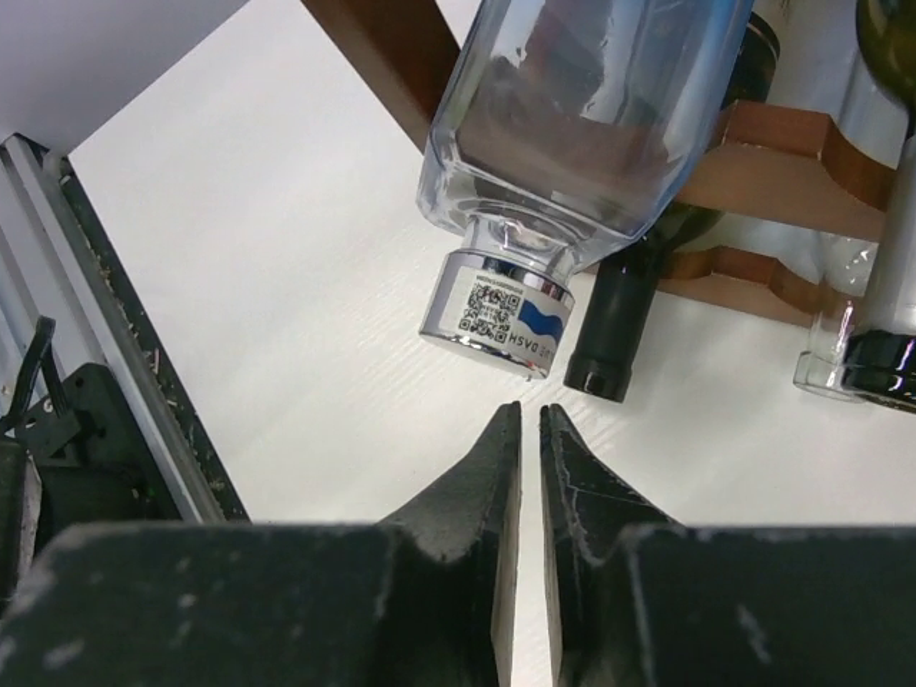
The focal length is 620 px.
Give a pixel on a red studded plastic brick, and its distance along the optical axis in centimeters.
This image doesn't seem to have a red studded plastic brick in it.
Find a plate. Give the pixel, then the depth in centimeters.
I'd need a view that shows the plate, and this one doesn't.
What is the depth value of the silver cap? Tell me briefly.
Close to 13.7 cm.
